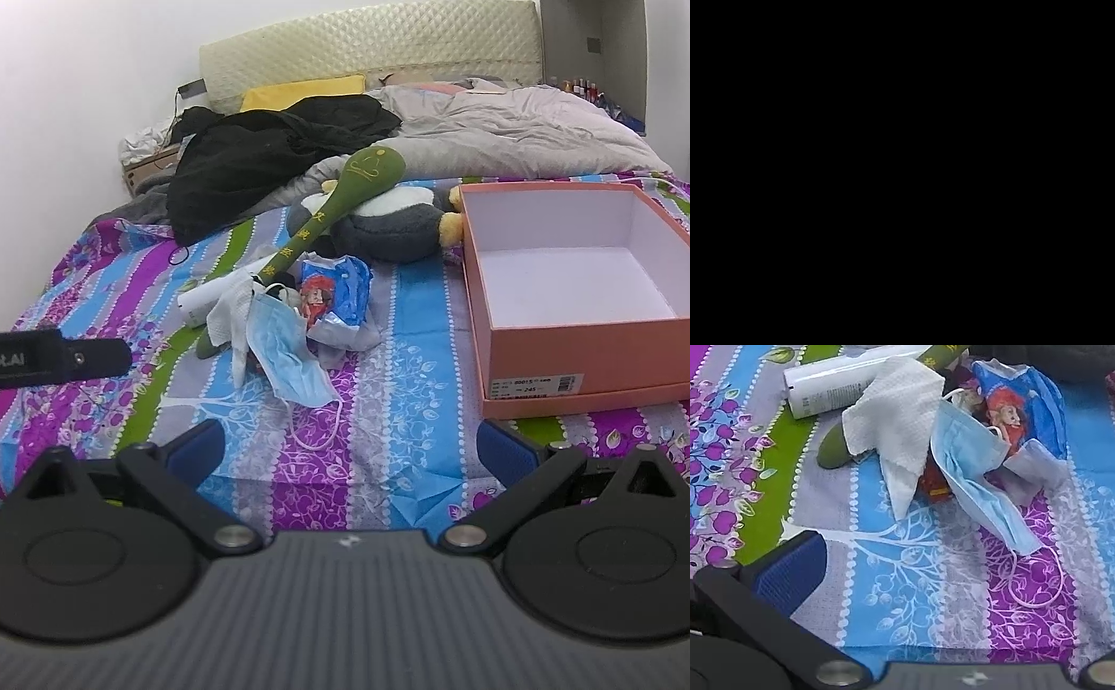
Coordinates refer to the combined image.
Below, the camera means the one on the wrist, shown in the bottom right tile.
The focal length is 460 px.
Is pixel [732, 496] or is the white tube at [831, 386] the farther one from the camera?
white tube at [831, 386]
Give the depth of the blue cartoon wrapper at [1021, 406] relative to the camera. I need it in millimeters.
467
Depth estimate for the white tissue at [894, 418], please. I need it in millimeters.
441
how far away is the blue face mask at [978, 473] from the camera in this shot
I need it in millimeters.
457
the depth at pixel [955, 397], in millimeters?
475
